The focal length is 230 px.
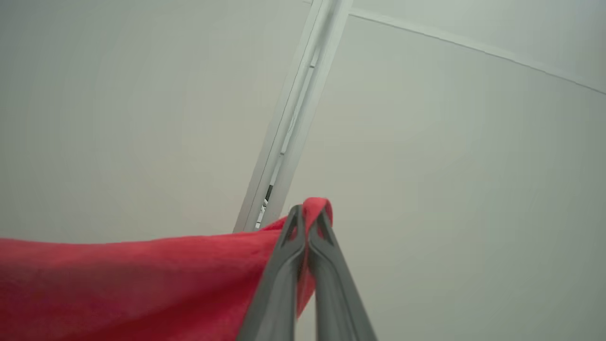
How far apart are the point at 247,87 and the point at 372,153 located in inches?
11.14

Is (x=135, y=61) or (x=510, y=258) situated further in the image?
(x=135, y=61)

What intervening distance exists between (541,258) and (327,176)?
0.37 metres

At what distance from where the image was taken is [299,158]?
45.1 cm

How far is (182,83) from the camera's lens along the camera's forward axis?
0.49 m

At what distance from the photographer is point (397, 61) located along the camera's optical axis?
1.378 ft

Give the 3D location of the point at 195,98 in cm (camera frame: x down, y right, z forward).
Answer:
(-19.0, -22.5, 48.8)

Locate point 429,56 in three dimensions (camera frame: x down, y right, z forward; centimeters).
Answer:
(-23.9, 22.8, 41.5)

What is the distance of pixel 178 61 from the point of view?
19.48 inches

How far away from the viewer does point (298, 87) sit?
0.45 metres

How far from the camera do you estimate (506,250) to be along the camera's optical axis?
0.37 meters

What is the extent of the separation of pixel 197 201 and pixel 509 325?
58.7 centimetres

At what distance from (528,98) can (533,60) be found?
0.07 m

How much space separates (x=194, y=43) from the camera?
0.49 m

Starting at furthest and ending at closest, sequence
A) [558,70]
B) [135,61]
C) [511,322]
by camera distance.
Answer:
[135,61] > [558,70] > [511,322]

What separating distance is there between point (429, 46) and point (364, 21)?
0.13 metres

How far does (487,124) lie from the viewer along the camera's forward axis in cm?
39.3

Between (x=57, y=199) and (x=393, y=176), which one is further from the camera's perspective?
(x=57, y=199)

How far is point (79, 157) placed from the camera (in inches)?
19.99

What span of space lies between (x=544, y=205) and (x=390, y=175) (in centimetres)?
24.7

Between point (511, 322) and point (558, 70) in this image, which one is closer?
point (511, 322)

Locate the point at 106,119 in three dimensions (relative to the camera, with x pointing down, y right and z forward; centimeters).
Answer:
(-15.4, -43.1, 50.5)

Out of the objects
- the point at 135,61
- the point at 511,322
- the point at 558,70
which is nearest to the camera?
the point at 511,322
